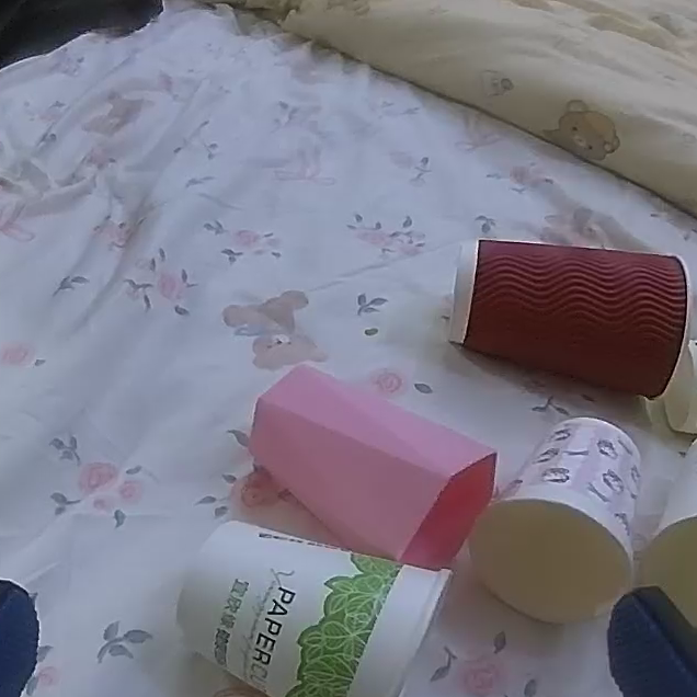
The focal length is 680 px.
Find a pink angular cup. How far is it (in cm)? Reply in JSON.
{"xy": [399, 487], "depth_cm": 24.7}
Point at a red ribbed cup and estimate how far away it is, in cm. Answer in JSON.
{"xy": [587, 313], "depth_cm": 33.2}
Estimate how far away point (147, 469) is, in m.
0.310
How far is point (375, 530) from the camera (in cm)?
24.8
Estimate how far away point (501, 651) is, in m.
0.264
